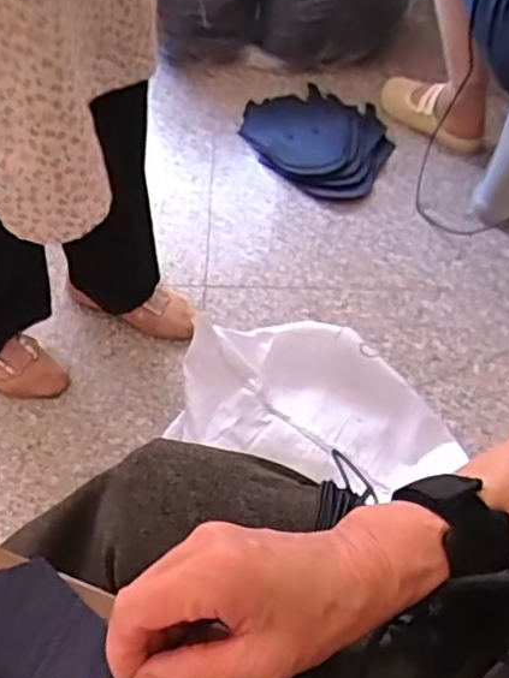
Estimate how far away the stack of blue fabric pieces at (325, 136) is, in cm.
136.2
